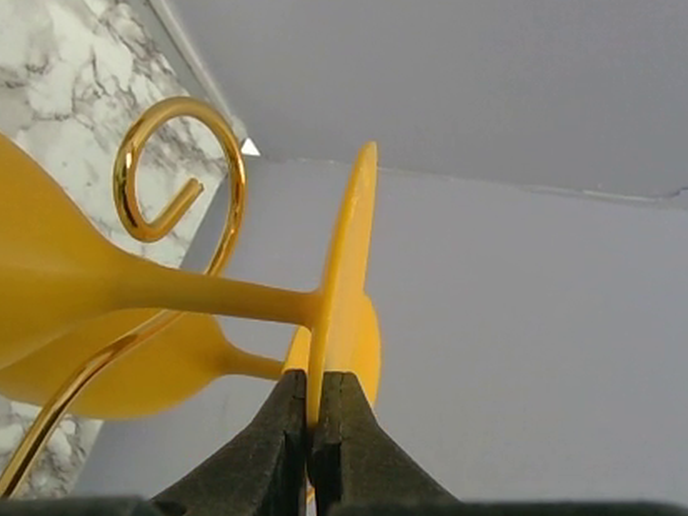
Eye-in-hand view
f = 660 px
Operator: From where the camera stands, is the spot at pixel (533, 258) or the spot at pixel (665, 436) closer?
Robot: The nearer one is the spot at pixel (665, 436).
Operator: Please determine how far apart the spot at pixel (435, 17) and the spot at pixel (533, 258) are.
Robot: ~8.5 inches
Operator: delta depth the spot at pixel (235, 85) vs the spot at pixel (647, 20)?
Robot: I'd say 7.8 inches.
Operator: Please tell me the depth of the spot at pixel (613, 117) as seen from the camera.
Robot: Roughly 19.1 inches from the viewpoint.
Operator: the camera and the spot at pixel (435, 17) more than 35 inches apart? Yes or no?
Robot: no
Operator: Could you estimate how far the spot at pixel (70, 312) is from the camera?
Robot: Roughly 5.2 inches.
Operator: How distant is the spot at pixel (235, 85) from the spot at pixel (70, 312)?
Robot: About 20.0 inches.
